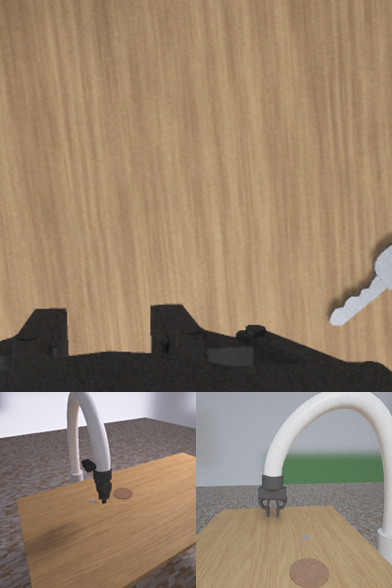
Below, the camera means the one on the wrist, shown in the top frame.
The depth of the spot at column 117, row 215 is 25 cm.
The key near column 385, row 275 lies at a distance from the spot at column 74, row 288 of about 14 cm.
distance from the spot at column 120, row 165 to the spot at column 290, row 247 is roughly 8 cm
